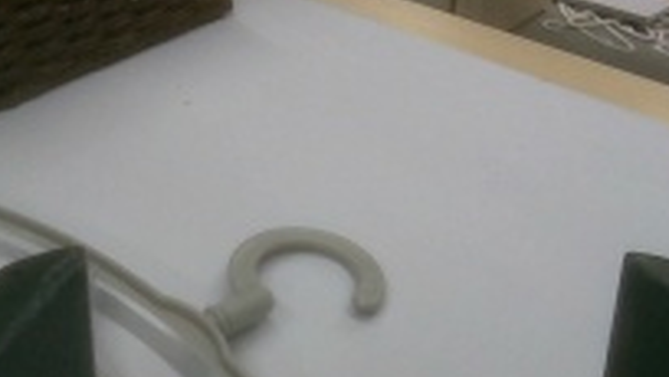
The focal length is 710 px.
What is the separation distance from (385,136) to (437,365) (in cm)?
16.2

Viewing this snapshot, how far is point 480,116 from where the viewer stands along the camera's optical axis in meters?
0.421

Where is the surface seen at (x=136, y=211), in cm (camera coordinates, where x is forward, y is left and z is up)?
(33.1, 9.4, -1.1)

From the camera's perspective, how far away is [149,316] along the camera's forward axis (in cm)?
27.8

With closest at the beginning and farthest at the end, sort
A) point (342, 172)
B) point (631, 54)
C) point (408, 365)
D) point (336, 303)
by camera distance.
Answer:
point (408, 365), point (336, 303), point (342, 172), point (631, 54)

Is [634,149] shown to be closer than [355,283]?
No

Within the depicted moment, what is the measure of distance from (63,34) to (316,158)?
6.72 inches

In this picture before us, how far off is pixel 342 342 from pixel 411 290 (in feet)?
0.138

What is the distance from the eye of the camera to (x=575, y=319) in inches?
11.51

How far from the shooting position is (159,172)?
359mm

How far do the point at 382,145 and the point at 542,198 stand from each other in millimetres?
87

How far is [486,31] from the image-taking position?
0.563 meters

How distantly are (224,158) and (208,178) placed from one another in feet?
0.064

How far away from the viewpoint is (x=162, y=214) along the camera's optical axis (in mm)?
331

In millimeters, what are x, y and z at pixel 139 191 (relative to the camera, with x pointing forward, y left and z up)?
(344, 96, -2)

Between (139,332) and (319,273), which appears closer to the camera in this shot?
(139,332)

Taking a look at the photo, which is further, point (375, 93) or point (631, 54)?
point (631, 54)

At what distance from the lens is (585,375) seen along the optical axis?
268 mm

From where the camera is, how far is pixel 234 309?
0.267 metres

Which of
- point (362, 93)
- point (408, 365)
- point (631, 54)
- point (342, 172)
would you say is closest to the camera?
point (408, 365)

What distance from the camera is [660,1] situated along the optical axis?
92.25 inches

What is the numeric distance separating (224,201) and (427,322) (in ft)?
0.384

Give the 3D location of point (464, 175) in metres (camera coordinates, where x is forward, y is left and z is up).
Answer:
(0.371, -0.065, 0.006)
